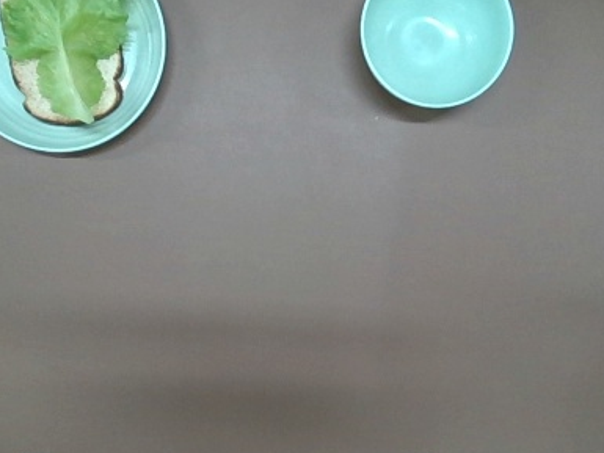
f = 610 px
Depth to the spot at (x=358, y=96), please. Use cm. Leave out the unit. 59.3
So how far is the spot at (x=405, y=72) from the spot at (x=35, y=174)? Use cm. Leave out the unit. 36.8
Report the depth value at the spot at (x=465, y=414). Use cm. Leave out the unit. 61.4
i need the depth for the spot at (x=405, y=72)
Use cm. Leave out the unit. 58.3
How far away does the spot at (x=339, y=22) sit from the point where this was shot? Use cm. Leave out the unit. 58.8
What's the depth of the spot at (x=35, y=174) in this frame? Use cm. Leave out the unit. 57.6
